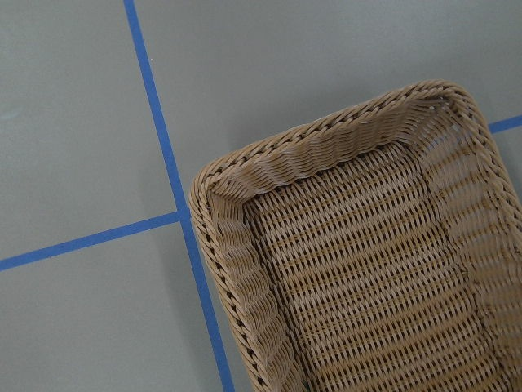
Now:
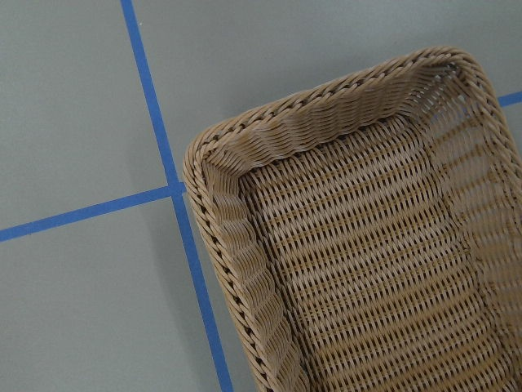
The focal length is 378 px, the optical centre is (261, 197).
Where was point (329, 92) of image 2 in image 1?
[326, 126]
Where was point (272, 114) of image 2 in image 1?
[272, 147]
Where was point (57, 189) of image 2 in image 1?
[75, 215]
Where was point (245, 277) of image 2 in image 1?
[247, 300]
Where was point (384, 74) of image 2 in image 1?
[379, 108]
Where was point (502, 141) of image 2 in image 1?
[494, 170]
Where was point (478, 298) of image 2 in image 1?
[476, 319]
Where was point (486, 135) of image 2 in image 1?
[479, 163]
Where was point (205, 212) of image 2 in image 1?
[210, 240]
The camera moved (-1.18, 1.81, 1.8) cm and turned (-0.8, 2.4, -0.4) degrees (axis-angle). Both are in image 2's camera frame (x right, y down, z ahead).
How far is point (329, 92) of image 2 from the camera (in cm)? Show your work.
Match in image 1: (326, 126)
Lens distortion: small
With the camera's turn undone = (326, 126) rotated by (0.8, -2.4, 0.4) degrees = (310, 121)
Disparity in y = 121 - 92 = 29 px
Pixels from centre = 121 - 197 = -76 px
Depth = (focal length * move down - pixels from centre * move ahead) / disparity = (378 * 1.81 - (-76) * 1.8) / 29 = (684.18 - (-136.8)) / 29 = 820.98 / 29 = 28.3 cm
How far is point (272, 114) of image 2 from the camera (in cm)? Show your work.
Match in image 1: (272, 147)
Lens distortion: small
With the camera's turn undone = (272, 147) rotated by (0.8, -2.4, 0.4) degrees = (257, 142)
Disparity in y = 142 - 114 = 28 px
Pixels from centre = 142 - 197 = -55 px
Depth = (focal length * move down - pixels from centre * move ahead) / disparity = (378 * 1.81 - (-55) * 1.8) / 28 = (684.18 - (-99)) / 28 = 783.18 / 28 = 28.0 cm
